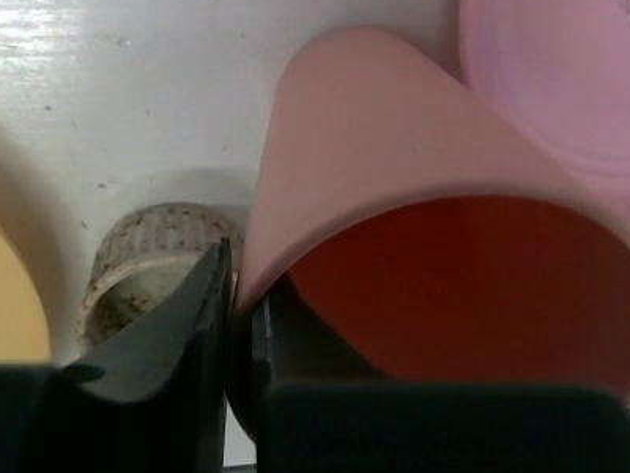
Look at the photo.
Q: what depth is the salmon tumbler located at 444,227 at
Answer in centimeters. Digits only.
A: 19.0
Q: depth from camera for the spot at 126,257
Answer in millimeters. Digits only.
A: 215
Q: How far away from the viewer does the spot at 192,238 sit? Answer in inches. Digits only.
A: 8.8
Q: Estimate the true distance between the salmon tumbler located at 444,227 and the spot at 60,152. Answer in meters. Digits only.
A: 0.138
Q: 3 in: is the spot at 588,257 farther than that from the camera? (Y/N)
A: Y
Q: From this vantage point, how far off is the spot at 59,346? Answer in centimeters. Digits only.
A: 27.4
